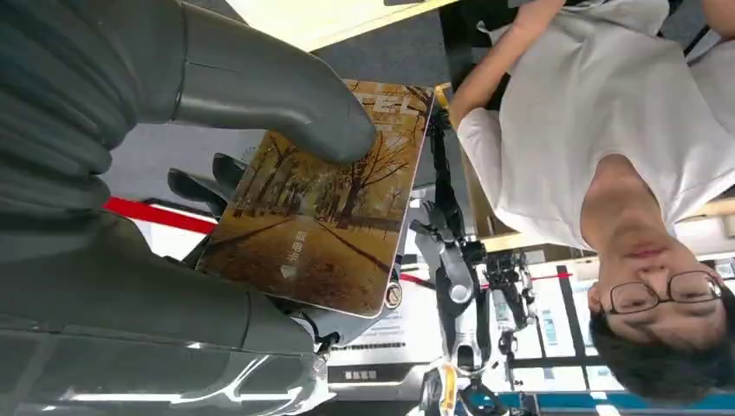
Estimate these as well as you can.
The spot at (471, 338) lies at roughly 1.65m from the camera.
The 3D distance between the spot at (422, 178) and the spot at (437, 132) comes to 1.12m.
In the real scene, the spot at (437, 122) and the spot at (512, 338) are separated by 2.83m, point to point.
